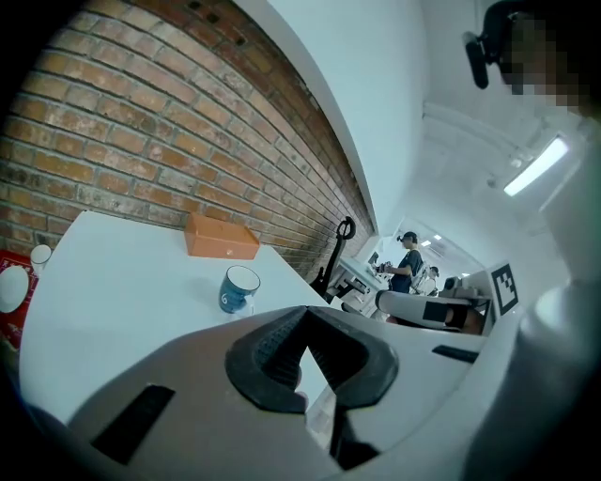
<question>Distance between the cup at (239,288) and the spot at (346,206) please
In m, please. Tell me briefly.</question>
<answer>Roughly 1.141 m.</answer>
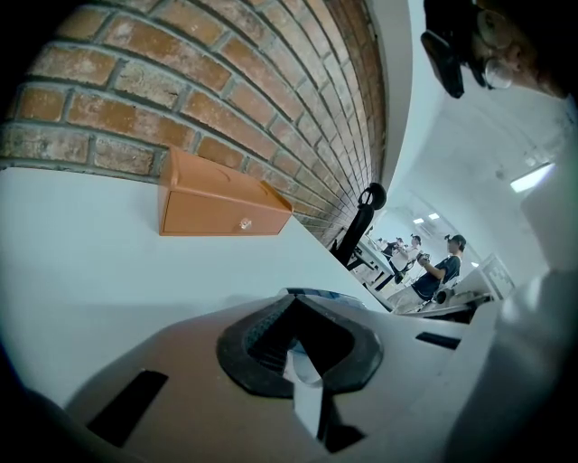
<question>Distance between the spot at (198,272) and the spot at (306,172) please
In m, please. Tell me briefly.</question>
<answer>Roughly 0.450 m.</answer>
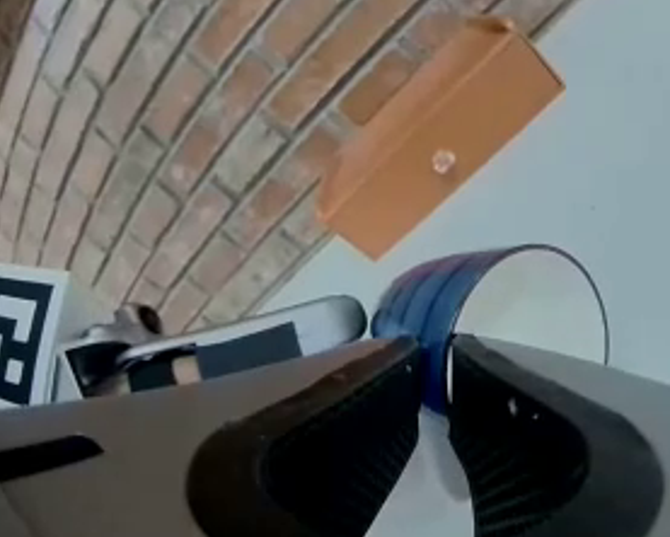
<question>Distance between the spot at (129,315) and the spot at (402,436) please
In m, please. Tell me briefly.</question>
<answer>Roughly 0.151 m.</answer>
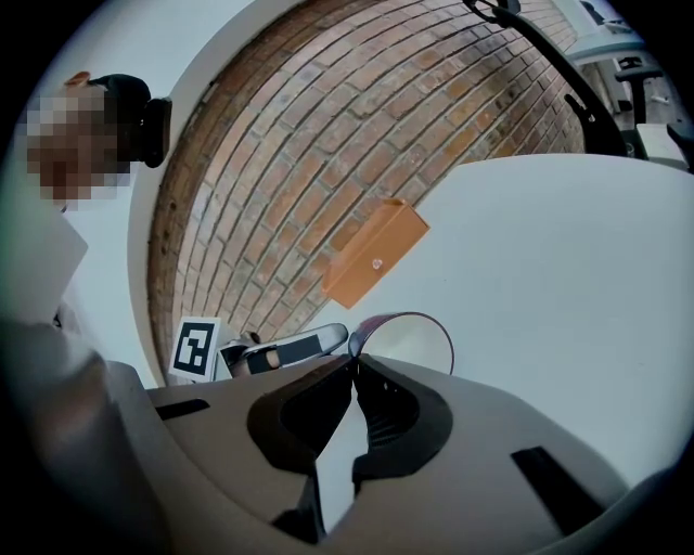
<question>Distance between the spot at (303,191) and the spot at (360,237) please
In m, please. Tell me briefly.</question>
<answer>Roughly 0.187 m.</answer>
